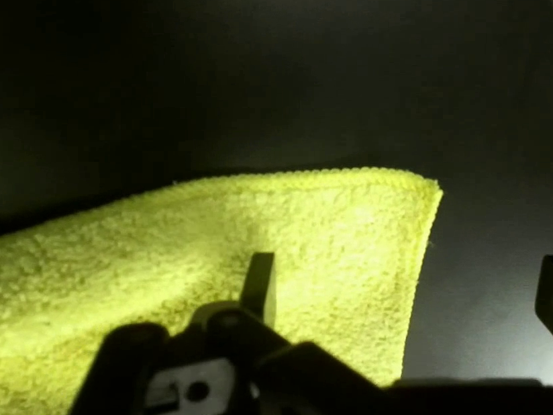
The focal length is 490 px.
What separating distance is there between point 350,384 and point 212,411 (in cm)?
4.5

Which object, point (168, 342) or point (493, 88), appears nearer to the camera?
point (168, 342)

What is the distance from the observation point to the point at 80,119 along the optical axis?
142 millimetres

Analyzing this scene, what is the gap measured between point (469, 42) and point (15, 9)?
0.139m

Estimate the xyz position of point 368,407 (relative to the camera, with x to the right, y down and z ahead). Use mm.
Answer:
(15, 32, 79)

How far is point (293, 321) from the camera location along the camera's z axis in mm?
174

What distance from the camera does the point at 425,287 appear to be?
194mm

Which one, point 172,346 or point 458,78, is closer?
point 172,346

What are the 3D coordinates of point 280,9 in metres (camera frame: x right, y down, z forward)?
(0.001, -0.059, 0.147)

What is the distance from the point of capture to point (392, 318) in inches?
7.30

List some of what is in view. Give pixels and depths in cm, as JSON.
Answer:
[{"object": "cloth", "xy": [348, 246], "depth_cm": 17.1}]

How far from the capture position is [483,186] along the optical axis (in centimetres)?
18.8

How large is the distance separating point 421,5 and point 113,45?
9.7 centimetres

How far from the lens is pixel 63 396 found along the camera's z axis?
15.4 cm

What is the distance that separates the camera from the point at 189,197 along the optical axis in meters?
0.150

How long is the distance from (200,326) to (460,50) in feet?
0.414

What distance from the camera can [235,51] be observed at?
0.484 feet

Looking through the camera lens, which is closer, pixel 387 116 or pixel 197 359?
pixel 197 359
